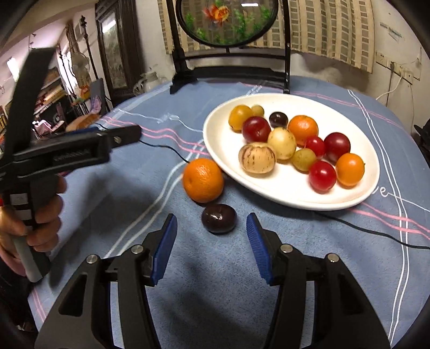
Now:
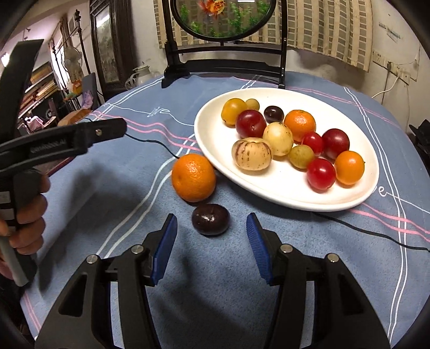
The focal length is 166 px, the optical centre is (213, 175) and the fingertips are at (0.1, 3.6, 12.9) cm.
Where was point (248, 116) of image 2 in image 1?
[253, 122]
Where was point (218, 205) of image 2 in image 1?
[226, 205]
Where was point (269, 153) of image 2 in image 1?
[273, 157]
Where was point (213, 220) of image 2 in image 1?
[221, 219]
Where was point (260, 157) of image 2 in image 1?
[264, 161]
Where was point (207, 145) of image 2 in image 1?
[215, 149]
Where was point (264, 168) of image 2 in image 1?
[269, 171]
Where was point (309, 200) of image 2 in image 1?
[311, 200]
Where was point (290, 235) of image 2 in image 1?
[293, 233]
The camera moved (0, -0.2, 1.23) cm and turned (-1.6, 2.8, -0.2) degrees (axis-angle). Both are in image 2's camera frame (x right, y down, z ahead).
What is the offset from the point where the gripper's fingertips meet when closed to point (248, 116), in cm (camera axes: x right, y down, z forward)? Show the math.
Same point in image 1: (253, 122)
Lens distortion: small
Corrected for the turn = (253, 122) rotated by (1.6, -2.8, 0.2) degrees = (245, 118)
Shift in x = 245 - 248 = -3 px, too small to triangulate
Depth ≈ 17.9 cm
Right of the camera ≈ 4.0 cm
Down from the camera ≈ -6.8 cm
Offset = (right, down, depth) - fingertips = (4.0, -6.8, 17.9) - (0.1, 3.6, 12.9) = (3.9, -10.4, 5.0) cm
Between the fingers? no
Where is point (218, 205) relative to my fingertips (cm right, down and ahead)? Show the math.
Same point in image 1: (226, 205)
Lens distortion: small
Corrected for the turn = (226, 205) rotated by (1.6, -2.8, 0.2) degrees = (218, 200)
Shift in y = 200 - 205 = -5 px, too small to triangulate
Depth ≈ 13.1 cm
Right of the camera = (x - centre x) * depth / focal length = (218 - 213) * 13.1 / 166 = 0.4 cm
Down from the camera = (y - centre y) * depth / focal length = (205 - 175) * 13.1 / 166 = 2.4 cm
Offset = (right, down, depth) - fingertips = (0.4, 2.4, 13.1) - (0.1, 3.6, 12.9) = (0.3, -1.2, 0.2) cm
Between the fingers? maybe
